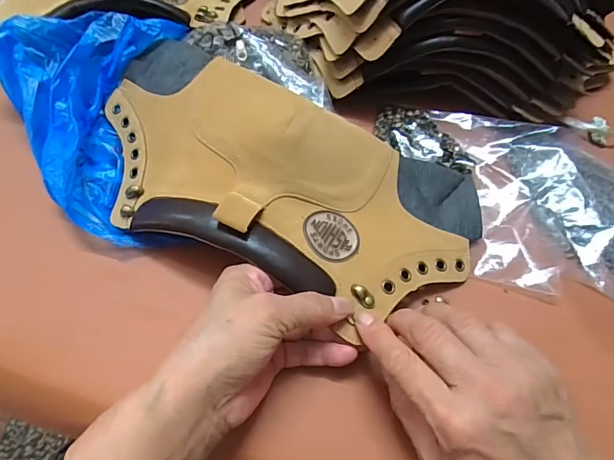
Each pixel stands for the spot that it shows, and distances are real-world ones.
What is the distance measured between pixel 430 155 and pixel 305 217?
0.127 m

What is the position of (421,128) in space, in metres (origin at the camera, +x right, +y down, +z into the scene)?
(0.095, -0.086, 0.349)

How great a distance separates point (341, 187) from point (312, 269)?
0.211ft

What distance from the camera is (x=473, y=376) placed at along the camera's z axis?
203mm

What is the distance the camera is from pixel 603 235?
0.291 metres

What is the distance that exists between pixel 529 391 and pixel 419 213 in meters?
0.142

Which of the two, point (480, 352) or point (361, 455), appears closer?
point (480, 352)

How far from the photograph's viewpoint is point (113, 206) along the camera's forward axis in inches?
12.21

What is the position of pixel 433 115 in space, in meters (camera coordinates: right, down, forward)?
(0.109, -0.099, 0.361)

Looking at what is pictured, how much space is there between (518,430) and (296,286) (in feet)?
0.440

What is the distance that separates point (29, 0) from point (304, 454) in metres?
0.443

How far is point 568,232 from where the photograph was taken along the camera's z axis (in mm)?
305

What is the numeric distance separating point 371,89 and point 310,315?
22.8 cm

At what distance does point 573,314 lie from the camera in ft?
1.006

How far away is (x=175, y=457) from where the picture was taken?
0.651ft

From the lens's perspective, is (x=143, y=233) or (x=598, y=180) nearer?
(x=143, y=233)

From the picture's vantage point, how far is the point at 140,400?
19.5 centimetres

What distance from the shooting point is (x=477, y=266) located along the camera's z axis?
0.310m

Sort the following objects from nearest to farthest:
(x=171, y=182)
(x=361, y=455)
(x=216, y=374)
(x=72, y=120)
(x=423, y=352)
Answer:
(x=216, y=374)
(x=423, y=352)
(x=361, y=455)
(x=171, y=182)
(x=72, y=120)

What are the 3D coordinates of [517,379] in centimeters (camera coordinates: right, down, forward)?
(10.0, 7.2, 20.1)

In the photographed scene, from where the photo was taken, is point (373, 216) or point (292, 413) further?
point (373, 216)

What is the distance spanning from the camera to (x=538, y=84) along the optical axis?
0.339 metres

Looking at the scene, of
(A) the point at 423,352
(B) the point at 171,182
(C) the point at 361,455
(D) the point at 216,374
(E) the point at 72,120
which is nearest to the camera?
(D) the point at 216,374
